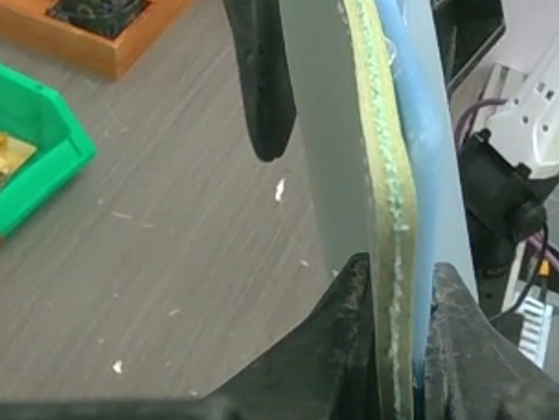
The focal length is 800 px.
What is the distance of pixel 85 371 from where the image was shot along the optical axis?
65.0cm

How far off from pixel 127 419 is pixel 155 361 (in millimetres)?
641

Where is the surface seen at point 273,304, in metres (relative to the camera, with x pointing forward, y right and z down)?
(0.705, -0.002, 0.082)

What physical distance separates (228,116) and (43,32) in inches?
8.13

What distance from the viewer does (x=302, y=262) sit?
2.418 ft

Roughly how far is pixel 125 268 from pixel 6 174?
14.3cm

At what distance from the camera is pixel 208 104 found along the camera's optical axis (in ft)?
2.827

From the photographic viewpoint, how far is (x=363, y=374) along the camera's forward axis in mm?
87

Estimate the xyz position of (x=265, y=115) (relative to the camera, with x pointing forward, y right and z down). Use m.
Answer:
(0.212, -0.003, -0.025)

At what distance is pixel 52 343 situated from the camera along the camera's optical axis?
0.662 meters

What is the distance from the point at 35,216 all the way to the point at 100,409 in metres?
0.733

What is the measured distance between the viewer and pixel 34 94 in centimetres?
73.8

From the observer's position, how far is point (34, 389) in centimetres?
63.6

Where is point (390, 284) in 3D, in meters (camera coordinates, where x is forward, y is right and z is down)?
(0.114, 0.016, 0.011)

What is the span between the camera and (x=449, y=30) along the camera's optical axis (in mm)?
247

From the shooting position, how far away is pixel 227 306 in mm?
700
